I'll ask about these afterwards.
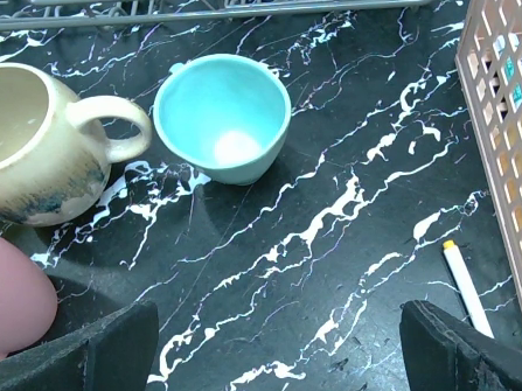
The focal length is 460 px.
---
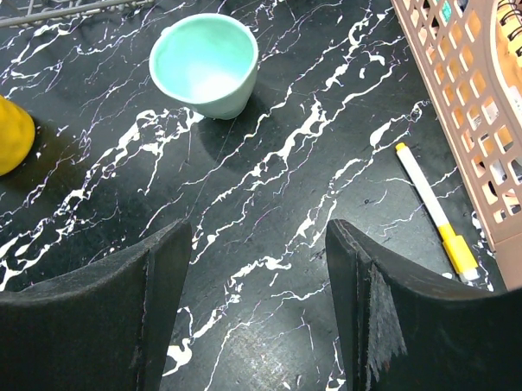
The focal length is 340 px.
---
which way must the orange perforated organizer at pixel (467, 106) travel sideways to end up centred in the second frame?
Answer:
left
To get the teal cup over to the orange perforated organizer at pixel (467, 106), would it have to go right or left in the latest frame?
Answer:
right
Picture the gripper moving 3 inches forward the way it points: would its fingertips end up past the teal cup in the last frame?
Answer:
no
